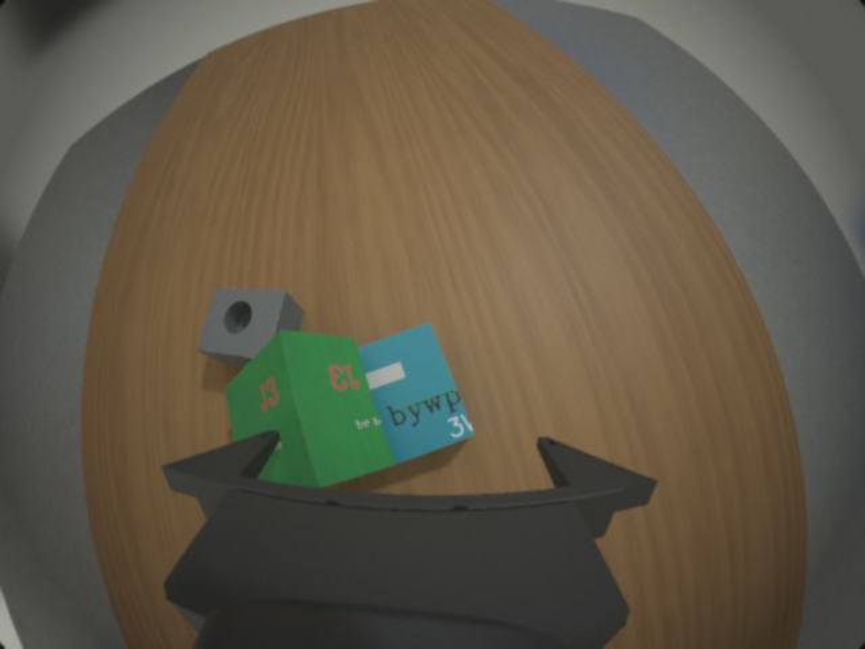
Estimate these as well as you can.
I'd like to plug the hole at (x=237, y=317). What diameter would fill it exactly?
approx. 2 centimetres
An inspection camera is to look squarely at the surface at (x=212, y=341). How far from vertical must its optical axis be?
approx. 0 degrees
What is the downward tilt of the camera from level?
approx. 69 degrees
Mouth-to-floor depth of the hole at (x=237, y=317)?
approx. 2 centimetres
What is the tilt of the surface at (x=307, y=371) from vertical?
approx. 34 degrees
